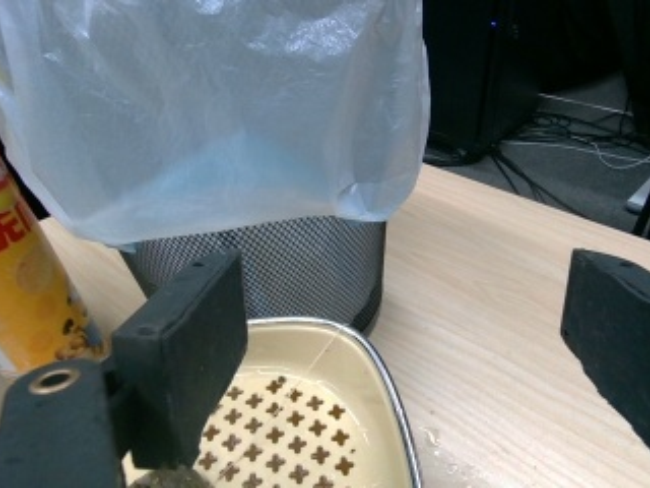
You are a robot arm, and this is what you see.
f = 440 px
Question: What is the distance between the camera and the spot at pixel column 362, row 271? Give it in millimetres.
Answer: roughly 318 millimetres

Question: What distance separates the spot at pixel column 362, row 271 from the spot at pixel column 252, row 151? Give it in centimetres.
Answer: roughly 15.9 centimetres

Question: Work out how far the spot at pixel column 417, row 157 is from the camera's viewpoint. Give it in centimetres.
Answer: roughly 23.8 centimetres

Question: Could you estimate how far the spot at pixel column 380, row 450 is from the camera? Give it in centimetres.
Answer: roughly 17.6 centimetres

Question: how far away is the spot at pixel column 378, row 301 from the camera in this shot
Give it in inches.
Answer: roughly 14.6 inches

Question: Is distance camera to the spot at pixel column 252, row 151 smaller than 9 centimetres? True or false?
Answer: false

